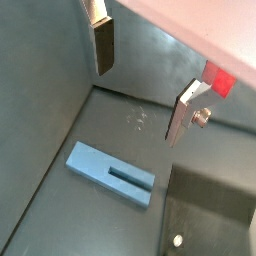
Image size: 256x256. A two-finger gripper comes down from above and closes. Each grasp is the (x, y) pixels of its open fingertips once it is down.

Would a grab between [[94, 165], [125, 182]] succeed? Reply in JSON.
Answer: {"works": false, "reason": "too_narrow"}

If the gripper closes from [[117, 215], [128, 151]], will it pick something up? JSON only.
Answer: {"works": true}

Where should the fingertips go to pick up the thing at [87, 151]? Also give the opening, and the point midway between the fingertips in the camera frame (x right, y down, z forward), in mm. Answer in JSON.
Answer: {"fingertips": [[101, 195], [116, 154]], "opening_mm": 62, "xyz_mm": [-27, 58, 273]}

